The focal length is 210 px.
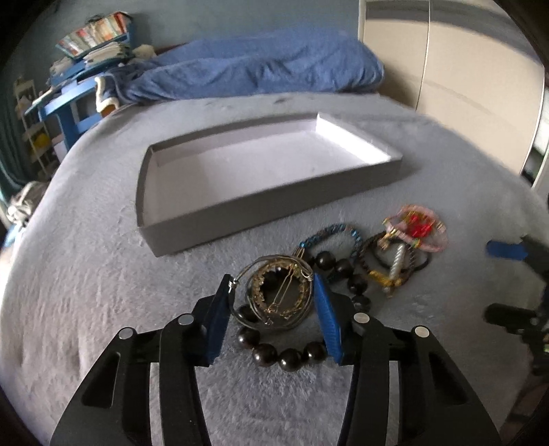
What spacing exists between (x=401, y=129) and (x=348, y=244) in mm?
474

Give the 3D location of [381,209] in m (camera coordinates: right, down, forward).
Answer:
(0.112, -0.018, 0.203)

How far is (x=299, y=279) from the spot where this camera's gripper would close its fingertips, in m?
0.018

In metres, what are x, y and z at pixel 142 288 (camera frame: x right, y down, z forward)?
(-0.103, 0.048, 0.137)

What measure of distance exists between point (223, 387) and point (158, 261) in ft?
0.368

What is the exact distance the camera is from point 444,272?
14.2cm

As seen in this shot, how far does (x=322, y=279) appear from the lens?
4.33 inches

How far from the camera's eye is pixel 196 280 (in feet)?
0.477

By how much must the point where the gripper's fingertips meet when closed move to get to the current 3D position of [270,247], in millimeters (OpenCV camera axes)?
(-3, -19, 38)

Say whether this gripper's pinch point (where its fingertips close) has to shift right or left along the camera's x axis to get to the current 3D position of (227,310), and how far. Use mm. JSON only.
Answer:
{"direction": "left", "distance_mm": 23}

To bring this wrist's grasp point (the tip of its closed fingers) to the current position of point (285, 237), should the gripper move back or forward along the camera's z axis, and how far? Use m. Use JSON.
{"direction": "forward", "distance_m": 0.046}

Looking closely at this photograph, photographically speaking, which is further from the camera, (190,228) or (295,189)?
(295,189)

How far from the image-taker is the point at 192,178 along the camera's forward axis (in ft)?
0.794

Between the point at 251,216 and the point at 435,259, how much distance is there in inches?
6.80

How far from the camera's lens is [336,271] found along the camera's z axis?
139 millimetres

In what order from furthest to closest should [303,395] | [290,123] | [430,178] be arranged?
[290,123]
[430,178]
[303,395]

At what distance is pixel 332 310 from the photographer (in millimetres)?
82

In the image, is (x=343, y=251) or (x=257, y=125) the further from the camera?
(x=257, y=125)

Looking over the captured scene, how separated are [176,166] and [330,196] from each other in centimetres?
21.0

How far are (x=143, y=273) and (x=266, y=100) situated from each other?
623 mm

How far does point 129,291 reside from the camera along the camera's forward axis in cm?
13.3

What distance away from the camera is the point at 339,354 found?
63 millimetres

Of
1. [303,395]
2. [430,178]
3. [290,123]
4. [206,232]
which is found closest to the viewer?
[303,395]

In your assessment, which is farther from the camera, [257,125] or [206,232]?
[257,125]

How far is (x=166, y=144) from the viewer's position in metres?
0.260

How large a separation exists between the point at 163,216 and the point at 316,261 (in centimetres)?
15.3

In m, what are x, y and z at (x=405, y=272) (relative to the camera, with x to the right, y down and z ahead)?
(0.105, 0.037, 0.144)
